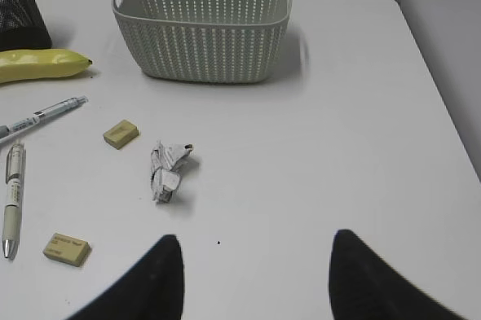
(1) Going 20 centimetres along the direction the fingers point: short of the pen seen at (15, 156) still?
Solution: Yep
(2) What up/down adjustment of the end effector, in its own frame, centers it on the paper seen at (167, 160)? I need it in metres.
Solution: Down by 0.079 metres
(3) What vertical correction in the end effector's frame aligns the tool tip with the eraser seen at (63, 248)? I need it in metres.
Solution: Down by 0.127 metres
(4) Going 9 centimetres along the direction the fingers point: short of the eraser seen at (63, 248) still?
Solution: Yep
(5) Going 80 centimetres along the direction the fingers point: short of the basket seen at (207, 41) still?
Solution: Nope
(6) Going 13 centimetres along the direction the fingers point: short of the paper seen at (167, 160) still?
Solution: Yep
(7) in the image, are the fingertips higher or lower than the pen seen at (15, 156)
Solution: Lower
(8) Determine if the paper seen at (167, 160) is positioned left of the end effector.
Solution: Yep
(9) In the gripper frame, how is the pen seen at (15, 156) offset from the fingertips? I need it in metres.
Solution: Left by 0.247 metres; down by 0.078 metres; forward by 0.298 metres
